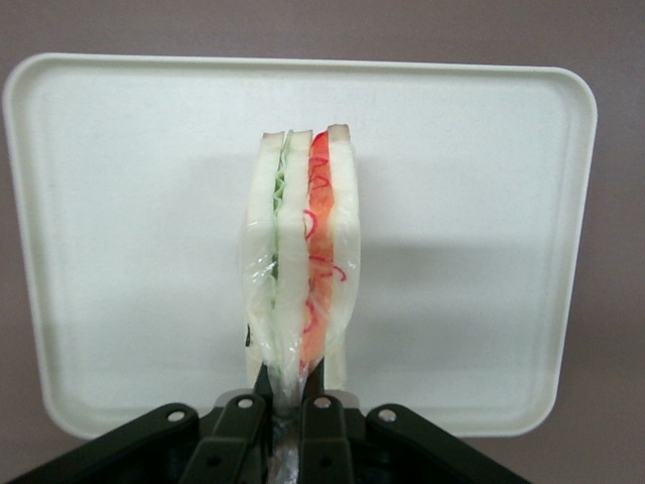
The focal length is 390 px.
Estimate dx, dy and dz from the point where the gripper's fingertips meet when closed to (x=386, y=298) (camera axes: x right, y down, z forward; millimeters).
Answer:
(57, -14, 125)

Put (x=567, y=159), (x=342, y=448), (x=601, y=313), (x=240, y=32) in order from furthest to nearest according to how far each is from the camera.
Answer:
(x=601, y=313), (x=567, y=159), (x=240, y=32), (x=342, y=448)

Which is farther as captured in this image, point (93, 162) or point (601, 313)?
point (601, 313)

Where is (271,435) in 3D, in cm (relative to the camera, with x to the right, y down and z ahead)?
(-1.8, 6.2, 12.9)

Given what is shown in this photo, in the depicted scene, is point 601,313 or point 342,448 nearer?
point 342,448

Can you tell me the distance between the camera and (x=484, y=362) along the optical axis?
0.301m

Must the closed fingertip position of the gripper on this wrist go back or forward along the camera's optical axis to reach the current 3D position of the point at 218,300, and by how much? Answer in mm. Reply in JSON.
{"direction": "forward", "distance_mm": 121}

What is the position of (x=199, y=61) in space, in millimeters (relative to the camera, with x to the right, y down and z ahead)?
(-82, -121, 253)

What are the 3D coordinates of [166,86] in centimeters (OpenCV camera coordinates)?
(-10.4, -10.6, 25.5)

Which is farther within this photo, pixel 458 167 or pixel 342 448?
pixel 458 167

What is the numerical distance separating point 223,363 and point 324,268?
18.4cm

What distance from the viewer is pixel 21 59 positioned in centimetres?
25.2

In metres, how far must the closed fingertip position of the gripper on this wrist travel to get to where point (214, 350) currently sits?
0.149

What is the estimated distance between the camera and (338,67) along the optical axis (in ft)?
0.842

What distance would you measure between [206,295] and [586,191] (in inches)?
11.17

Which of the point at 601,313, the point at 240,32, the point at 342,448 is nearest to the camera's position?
the point at 342,448

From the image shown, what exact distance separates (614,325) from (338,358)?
26.7 cm

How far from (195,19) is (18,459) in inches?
13.91

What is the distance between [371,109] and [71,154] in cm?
20.5

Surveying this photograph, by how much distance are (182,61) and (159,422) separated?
22.9cm

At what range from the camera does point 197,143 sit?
263mm

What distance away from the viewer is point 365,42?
0.255m

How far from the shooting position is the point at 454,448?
0.096 m

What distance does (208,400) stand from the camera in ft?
0.982

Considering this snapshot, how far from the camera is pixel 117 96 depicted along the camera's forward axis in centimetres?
25.5

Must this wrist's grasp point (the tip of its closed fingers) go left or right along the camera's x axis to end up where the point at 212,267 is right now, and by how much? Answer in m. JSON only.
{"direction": "left", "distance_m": 0.069}

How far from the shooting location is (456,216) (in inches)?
10.97
